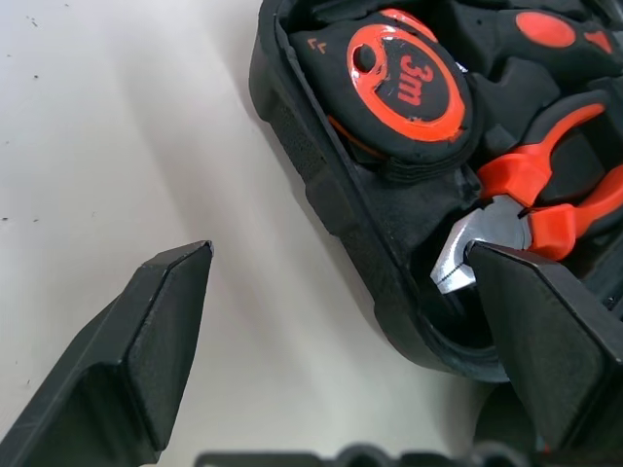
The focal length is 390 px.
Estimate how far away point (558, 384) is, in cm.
6.8
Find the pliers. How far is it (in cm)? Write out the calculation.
Position in the image: (513, 179)
Edges: (500, 157), (566, 256)
Apparent size = sqrt((566 - 500)^2 + (256 - 157)^2) = 119 px
True size ≈ 4.4 cm
Depth = focal length * true size / apparent size = 390 * 4.4 / 119 = 14.4 cm
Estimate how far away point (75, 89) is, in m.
0.119
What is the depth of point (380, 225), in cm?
10.8
